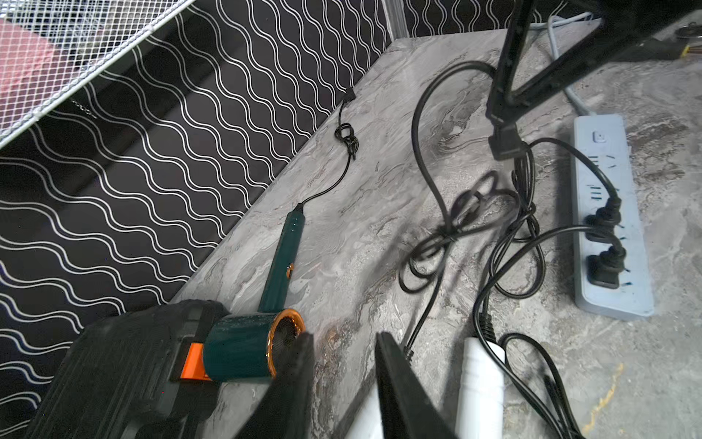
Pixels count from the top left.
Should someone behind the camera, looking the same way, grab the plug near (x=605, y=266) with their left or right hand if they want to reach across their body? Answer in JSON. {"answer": "left"}
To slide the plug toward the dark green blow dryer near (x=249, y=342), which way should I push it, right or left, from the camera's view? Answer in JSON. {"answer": "left"}
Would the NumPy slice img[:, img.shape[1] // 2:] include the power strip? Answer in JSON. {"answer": "yes"}
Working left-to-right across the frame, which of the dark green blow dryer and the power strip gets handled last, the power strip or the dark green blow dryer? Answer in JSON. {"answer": "the power strip"}
